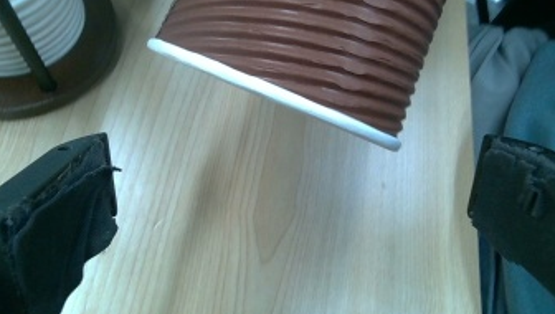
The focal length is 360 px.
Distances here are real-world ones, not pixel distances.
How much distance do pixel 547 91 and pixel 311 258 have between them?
19.3cm

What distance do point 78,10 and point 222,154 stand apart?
0.108m

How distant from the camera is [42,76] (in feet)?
0.527

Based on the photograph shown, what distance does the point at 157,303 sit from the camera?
0.550 feet

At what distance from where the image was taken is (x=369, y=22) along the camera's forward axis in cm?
8.5

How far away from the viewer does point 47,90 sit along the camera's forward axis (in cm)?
17.2

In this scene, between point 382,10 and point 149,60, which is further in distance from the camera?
point 149,60

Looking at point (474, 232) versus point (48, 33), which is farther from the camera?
point (474, 232)

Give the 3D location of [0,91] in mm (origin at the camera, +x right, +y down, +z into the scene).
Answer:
(-138, -32, 167)

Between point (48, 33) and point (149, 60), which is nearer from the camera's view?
point (48, 33)

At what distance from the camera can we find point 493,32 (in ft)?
1.012

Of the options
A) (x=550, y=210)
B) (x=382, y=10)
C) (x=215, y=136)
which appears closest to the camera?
(x=550, y=210)

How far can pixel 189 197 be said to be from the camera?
0.187 metres

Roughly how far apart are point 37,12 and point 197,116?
0.298 ft

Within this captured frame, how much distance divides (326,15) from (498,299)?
7.76 inches

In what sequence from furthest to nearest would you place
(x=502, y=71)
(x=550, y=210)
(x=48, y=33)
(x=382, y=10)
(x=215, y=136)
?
(x=502, y=71), (x=215, y=136), (x=48, y=33), (x=382, y=10), (x=550, y=210)

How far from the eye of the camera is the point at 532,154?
0.070m

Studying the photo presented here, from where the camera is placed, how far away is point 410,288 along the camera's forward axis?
20.3cm

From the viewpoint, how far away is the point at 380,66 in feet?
0.296

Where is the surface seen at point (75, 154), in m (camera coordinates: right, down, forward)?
(-0.042, 0.000, 0.072)

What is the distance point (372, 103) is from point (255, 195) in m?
0.118

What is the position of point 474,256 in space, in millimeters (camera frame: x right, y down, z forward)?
(115, 58, 220)
